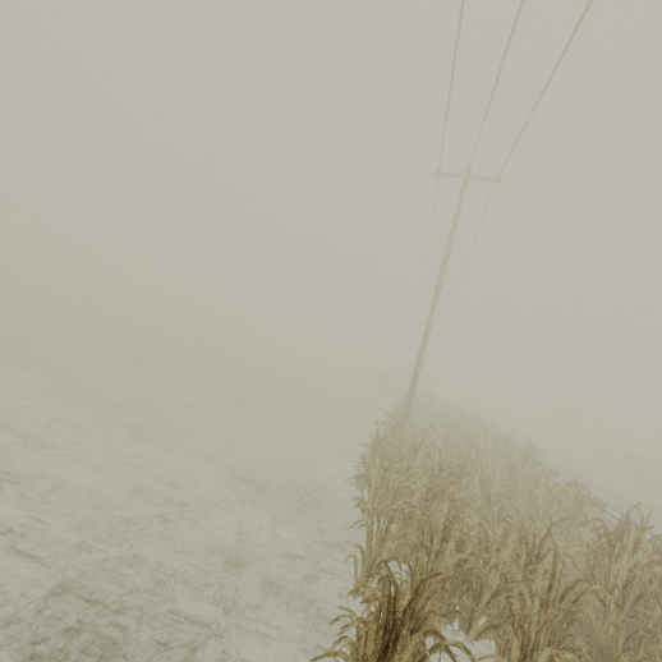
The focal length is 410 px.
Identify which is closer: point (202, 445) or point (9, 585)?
point (9, 585)

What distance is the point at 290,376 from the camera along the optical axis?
3004 cm

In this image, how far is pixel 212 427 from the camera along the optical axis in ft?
38.3

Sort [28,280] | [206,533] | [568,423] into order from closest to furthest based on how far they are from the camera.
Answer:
[206,533], [28,280], [568,423]

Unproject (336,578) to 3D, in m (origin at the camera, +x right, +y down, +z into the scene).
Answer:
(0.10, 3.68, 6.24)

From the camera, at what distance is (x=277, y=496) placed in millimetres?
8479

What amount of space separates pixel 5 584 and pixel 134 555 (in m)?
1.33

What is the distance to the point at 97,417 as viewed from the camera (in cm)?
961

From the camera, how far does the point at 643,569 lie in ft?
19.1

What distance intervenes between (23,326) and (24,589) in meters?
15.9

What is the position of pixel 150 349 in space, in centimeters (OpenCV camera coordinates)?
(-933, 96, 2165)

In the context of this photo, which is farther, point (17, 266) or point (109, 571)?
point (17, 266)

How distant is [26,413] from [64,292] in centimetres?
3436

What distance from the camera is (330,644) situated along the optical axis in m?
4.85

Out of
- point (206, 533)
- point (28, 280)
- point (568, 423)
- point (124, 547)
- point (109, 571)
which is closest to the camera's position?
point (109, 571)

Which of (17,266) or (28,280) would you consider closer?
(28,280)

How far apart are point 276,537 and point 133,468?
9.69ft

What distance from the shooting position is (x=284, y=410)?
56.5 feet

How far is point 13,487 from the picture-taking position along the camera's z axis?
19.5 ft

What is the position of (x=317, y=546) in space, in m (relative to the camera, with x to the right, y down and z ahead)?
(-0.21, 3.60, 7.00)

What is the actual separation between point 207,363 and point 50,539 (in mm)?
18370

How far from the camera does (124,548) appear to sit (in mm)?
5392
